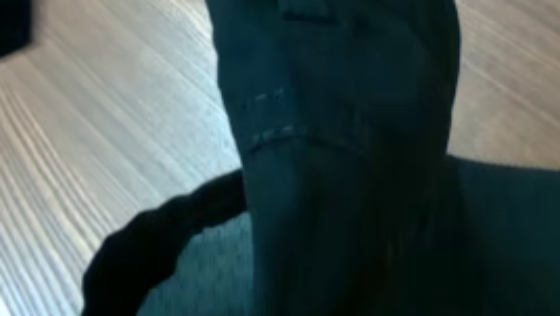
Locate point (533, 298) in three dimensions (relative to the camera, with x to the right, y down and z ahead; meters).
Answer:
(0.123, 0.067, 0.333)

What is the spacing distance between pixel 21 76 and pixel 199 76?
142 mm

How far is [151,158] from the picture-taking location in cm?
43.7

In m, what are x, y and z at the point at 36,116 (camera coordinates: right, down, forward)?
(-0.171, -0.030, 0.473)

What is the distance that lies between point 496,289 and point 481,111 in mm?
104

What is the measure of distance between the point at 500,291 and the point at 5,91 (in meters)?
0.363

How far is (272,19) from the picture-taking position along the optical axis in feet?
0.358

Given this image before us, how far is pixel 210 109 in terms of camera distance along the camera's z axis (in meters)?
0.437

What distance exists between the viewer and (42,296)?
425 mm

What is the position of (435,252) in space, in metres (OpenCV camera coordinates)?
(0.080, 0.048, 0.353)

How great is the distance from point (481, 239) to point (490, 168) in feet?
0.137

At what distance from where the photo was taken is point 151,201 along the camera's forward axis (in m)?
0.425

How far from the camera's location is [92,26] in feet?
1.594

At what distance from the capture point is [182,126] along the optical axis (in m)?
0.438

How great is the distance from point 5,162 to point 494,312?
1.086ft

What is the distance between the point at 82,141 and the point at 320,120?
0.378m

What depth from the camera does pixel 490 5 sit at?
0.409 m

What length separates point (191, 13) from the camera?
1.530 feet
